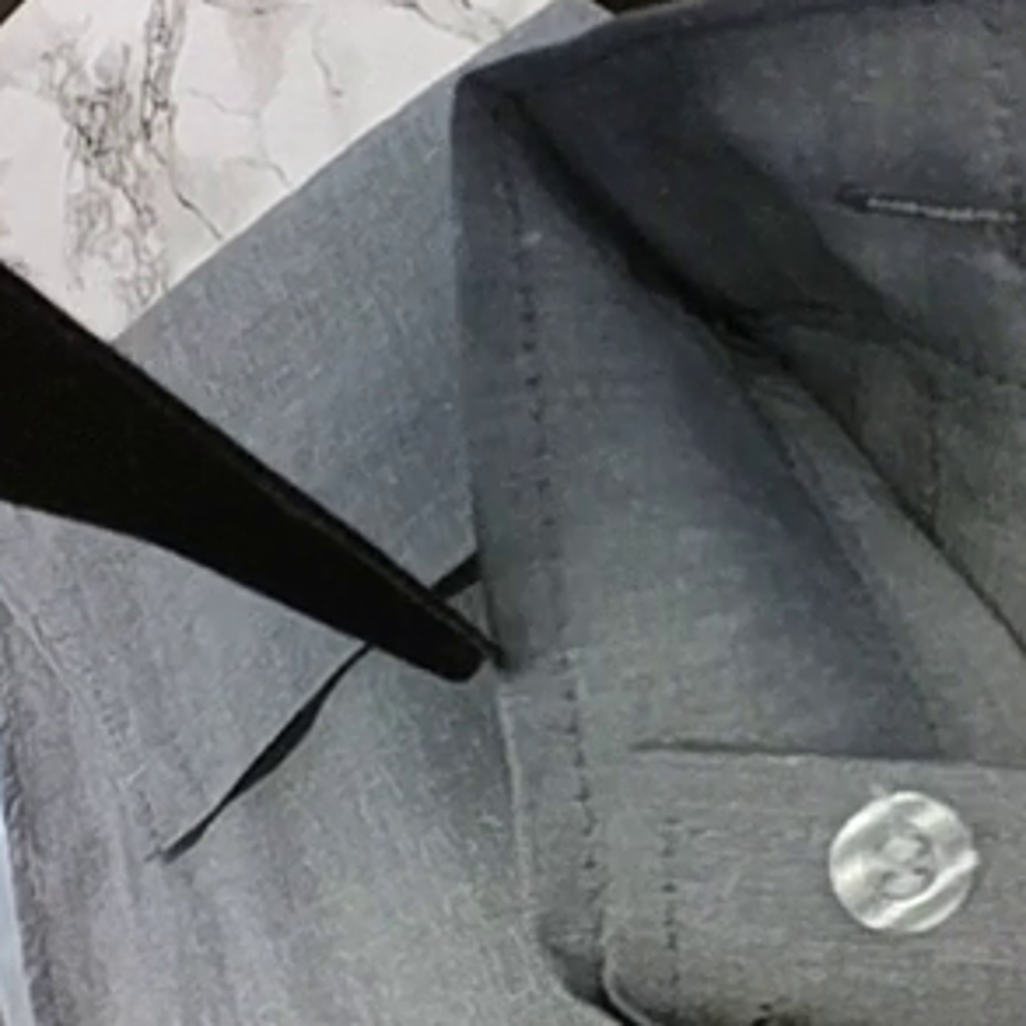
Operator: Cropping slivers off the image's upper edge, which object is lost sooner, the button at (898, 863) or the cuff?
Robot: the cuff
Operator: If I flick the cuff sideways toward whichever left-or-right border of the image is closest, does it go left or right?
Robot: right
